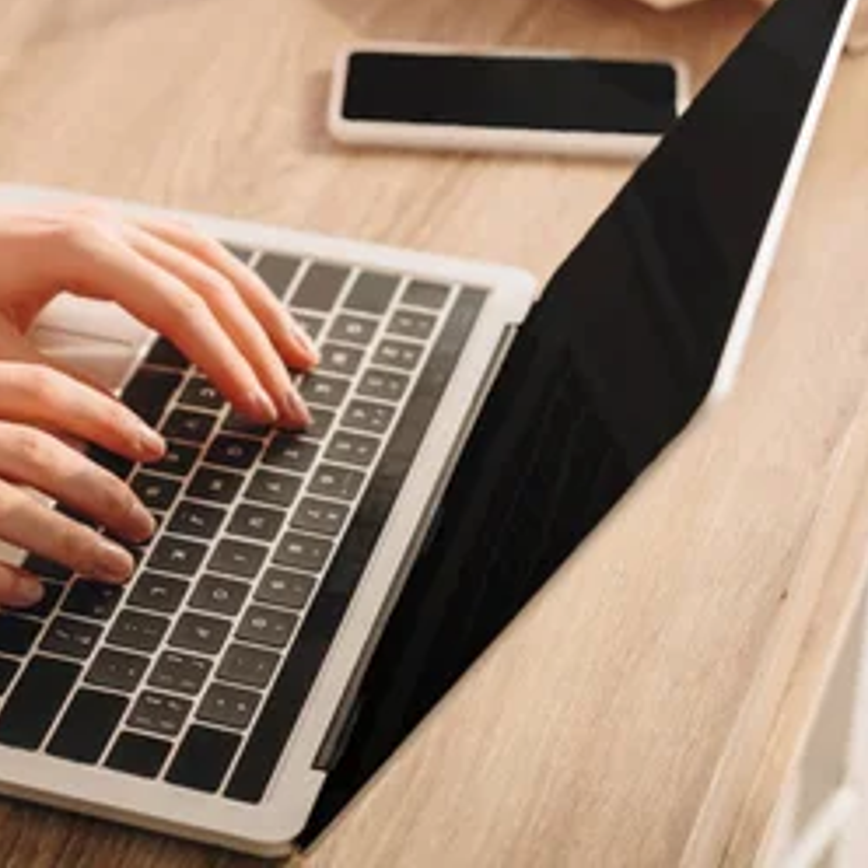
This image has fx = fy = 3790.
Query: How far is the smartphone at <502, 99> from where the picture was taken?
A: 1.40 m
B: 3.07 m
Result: A
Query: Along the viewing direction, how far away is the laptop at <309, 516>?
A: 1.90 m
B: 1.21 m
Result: B
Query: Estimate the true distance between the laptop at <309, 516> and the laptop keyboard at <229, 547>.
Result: 0.03 m.
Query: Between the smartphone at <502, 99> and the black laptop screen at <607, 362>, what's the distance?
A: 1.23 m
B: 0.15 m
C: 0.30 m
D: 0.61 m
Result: C
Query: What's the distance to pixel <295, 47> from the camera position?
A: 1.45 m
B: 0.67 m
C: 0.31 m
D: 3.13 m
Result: A
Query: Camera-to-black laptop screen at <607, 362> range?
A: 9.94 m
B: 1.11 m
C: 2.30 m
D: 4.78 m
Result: B
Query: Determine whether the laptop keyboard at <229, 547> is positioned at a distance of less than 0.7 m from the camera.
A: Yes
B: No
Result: B
